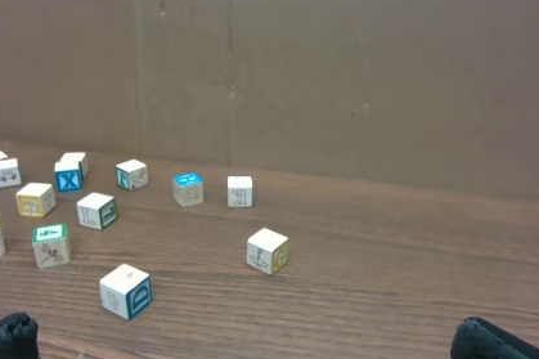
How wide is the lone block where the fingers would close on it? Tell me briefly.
45 millimetres or so.
